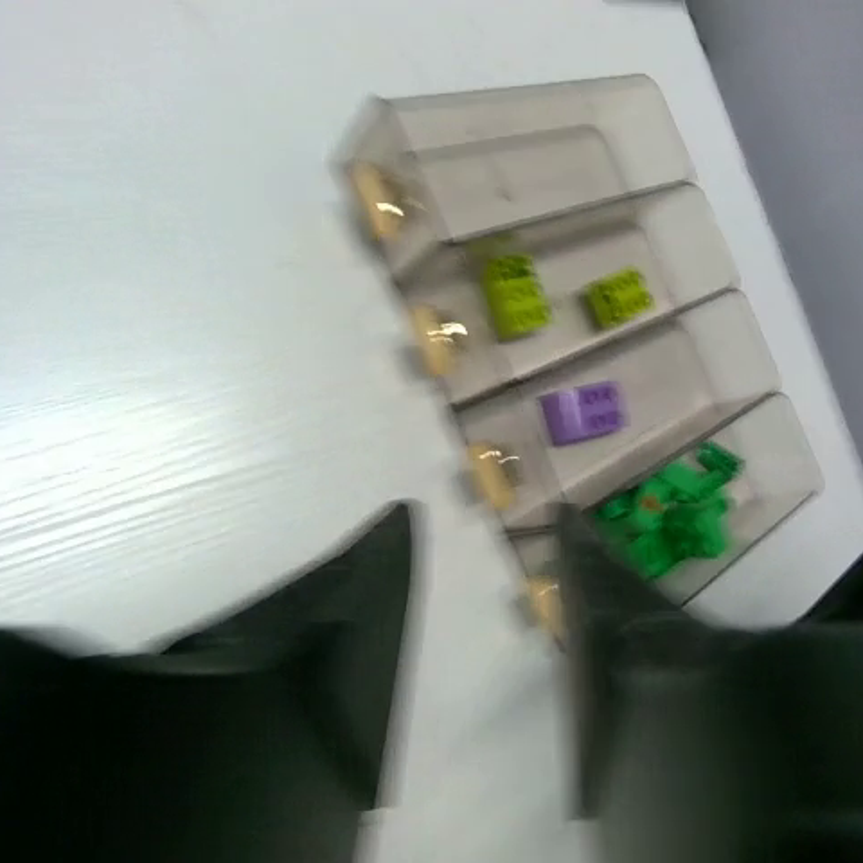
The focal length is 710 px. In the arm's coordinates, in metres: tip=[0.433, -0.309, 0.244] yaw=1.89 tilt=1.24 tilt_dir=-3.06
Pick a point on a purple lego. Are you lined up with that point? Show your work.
Purple lego: pixel (585, 412)
Where the gripper would land if lowered straight down: (228, 583)
Error right in the image ≈ 0.198 m
Error up in the image ≈ 0.114 m
Image right, in the arm's axes = (cos(yaw), sin(yaw)) = (cos(1.89), sin(1.89)) = (-0.314, 0.949)
Image up, in the arm's axes = (-sin(yaw), cos(yaw)) = (-0.949, -0.314)
Move = error right × image right + error up × image up = 0.198 × (-0.314, 0.949) + 0.114 × (-0.949, -0.314) = (-0.170, 0.152) m
Goal = tip + move = (0.433, -0.309) + (-0.170, 0.152) = (0.263, -0.157) m
Length of the move = √((-0.170)² + 0.152²) = 0.228 m
Lined up (within 0.02 m)? 0.228 ≥ 0.02, so no
